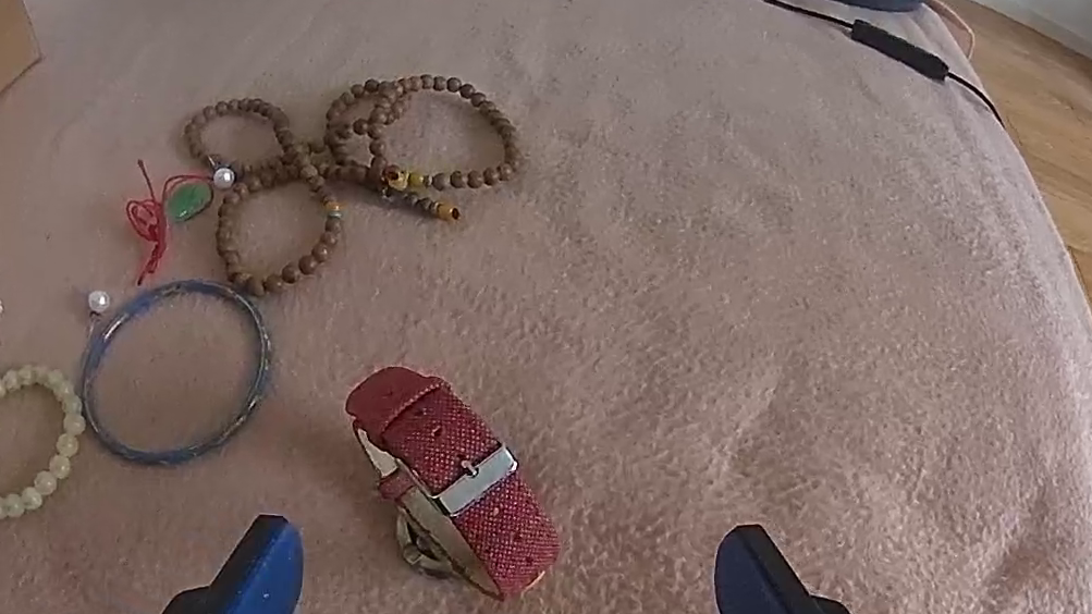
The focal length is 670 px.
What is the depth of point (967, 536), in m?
0.18
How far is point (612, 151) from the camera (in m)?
0.27
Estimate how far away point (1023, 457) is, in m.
0.19
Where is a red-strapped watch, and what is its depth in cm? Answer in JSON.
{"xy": [469, 510], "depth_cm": 13.3}
